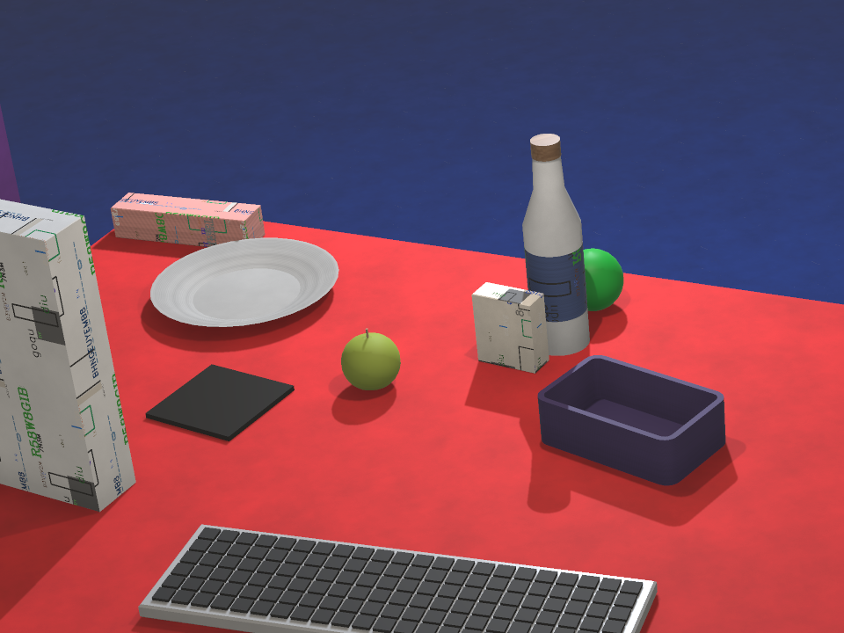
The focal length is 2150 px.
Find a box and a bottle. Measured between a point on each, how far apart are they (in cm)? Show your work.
Box: at (511, 327), depth ≈ 218.6 cm
Bottle: at (556, 251), depth ≈ 216.8 cm
Gap across the image ≈ 8.9 cm
Depth gap = 218.6 − 216.8 = 1.8 cm
Straight-line distance = √(gap across the image² + depth gap²) = √(8.9² + 1.8²) = 9.1 cm
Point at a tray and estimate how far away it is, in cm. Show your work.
Pixel: (632, 419)
Edge pixels: (540, 391), (720, 447)
Size in the image = √((720 − 540)² + (447 − 391)²) = 189 px
Actual size ≈ 17.9 cm
Distance = focal length × actual size ÷ size in the image = 2150 × 17.9 ÷ 189 = 203.6 cm
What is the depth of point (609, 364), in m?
2.108
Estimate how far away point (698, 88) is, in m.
4.417
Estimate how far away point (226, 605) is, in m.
1.867
